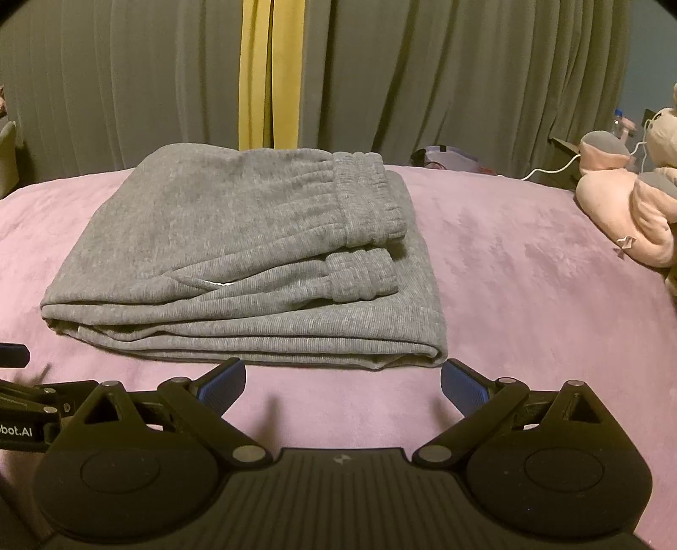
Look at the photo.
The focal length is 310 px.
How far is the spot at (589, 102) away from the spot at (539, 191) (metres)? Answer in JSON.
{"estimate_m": 0.968}
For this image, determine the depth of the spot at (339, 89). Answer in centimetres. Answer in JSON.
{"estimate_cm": 99.4}
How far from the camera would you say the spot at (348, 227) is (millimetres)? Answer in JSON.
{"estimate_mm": 233}
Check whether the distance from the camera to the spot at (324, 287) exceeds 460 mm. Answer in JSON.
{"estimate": false}
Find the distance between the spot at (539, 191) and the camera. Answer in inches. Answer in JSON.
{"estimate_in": 19.8}
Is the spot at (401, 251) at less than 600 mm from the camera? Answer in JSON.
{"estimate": true}
